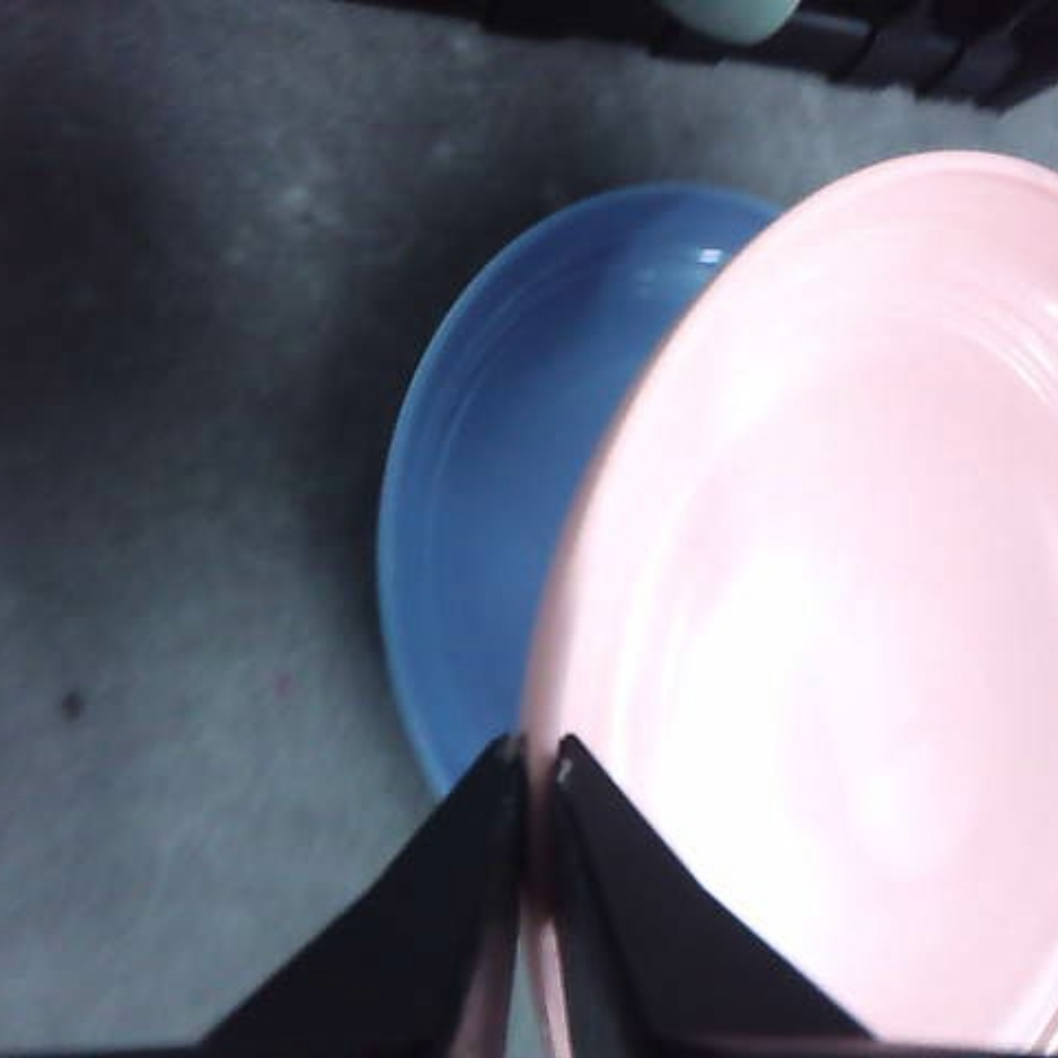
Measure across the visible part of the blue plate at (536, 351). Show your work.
Actual size ≈ 14.3 cm
Edge pixels: (394, 687), (649, 186)
Size in pixels = √((649 - 394)² + (687 - 186)²) = 562 px
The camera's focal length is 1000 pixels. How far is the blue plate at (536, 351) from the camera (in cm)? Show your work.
Depth = focal length · actual size / size in pixels = 1000 · 14.3 / 562 = 25.4 cm
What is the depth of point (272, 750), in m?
0.229
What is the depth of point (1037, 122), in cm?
39.2
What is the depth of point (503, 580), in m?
0.257
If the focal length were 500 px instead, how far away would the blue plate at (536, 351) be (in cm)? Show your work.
Depth = focal length · actual size / size in pixels = 500 · 14.3 / 562 = 12.7 cm
